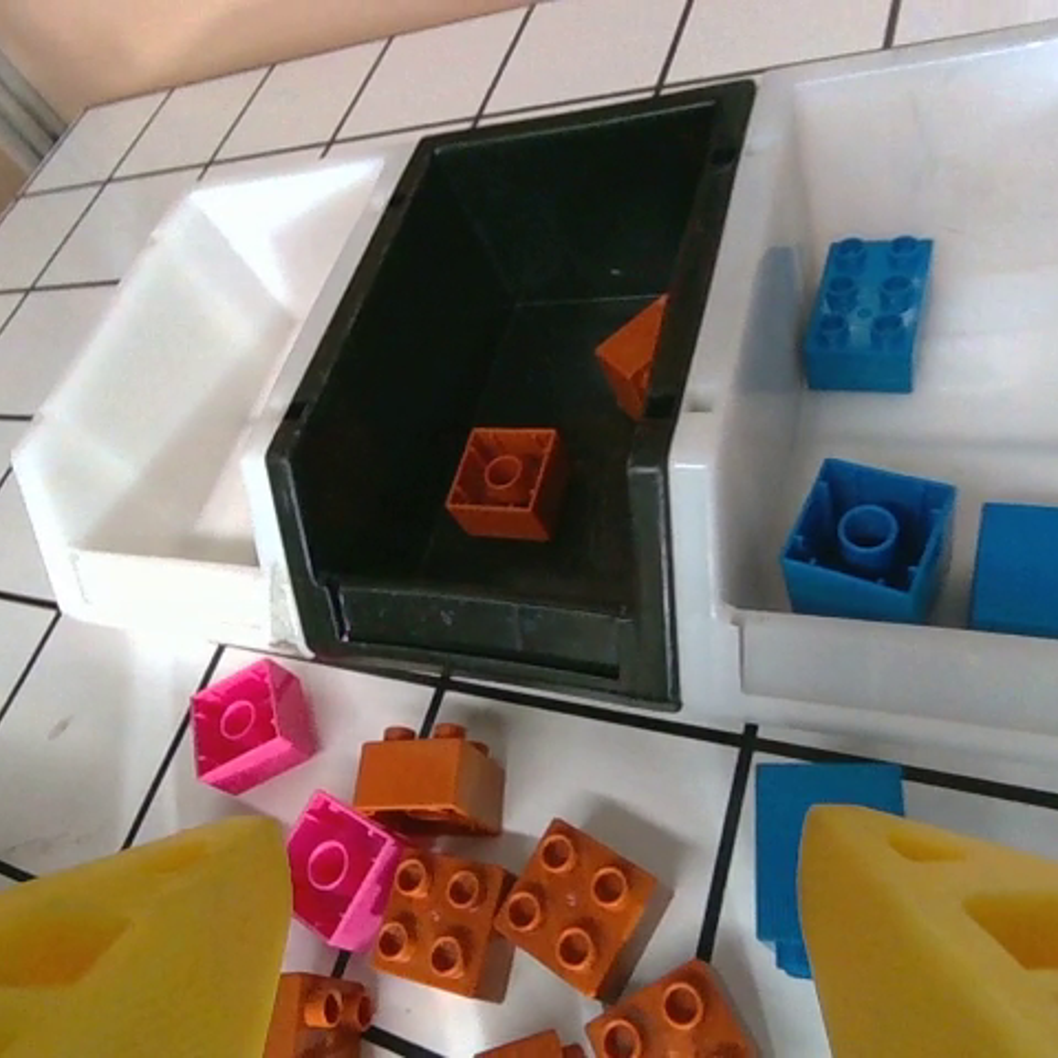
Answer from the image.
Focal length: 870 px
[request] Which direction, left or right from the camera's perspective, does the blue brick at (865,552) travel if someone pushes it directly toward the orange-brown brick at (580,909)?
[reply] Left.
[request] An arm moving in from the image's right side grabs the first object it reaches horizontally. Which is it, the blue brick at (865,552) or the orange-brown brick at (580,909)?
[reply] The blue brick.
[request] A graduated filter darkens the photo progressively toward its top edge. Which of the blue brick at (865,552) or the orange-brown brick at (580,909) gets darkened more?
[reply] The blue brick.
